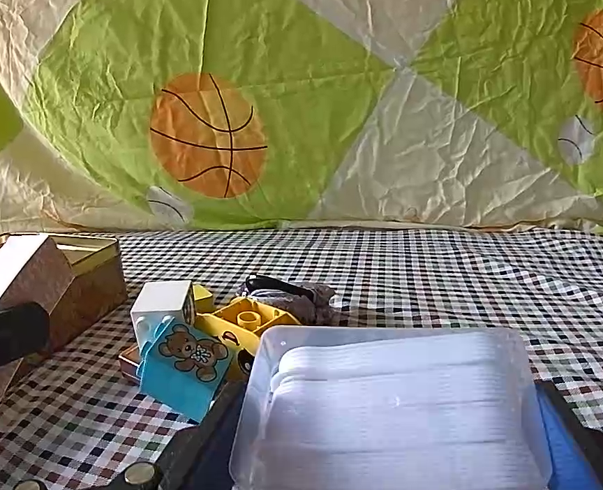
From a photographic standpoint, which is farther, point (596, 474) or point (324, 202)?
point (324, 202)

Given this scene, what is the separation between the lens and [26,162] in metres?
0.55

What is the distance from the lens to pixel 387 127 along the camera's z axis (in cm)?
49.9

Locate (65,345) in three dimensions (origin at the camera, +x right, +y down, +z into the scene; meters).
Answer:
(-0.181, 0.070, 0.282)

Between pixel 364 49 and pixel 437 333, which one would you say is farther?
pixel 364 49

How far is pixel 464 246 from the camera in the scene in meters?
0.47

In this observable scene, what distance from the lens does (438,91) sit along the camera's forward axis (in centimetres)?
48.1

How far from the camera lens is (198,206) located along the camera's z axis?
0.55 m

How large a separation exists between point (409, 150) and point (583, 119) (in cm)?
25.0

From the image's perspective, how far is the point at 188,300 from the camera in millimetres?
244

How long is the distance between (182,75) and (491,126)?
15.42 inches

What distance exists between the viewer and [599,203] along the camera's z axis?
1.598ft

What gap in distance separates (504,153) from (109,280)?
0.47 m

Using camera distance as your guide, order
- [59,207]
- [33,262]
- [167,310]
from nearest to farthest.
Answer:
[33,262], [167,310], [59,207]

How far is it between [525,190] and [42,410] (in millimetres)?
560

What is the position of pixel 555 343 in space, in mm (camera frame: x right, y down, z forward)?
(173, 67, 253)

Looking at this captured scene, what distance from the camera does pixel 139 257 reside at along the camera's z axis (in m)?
0.48
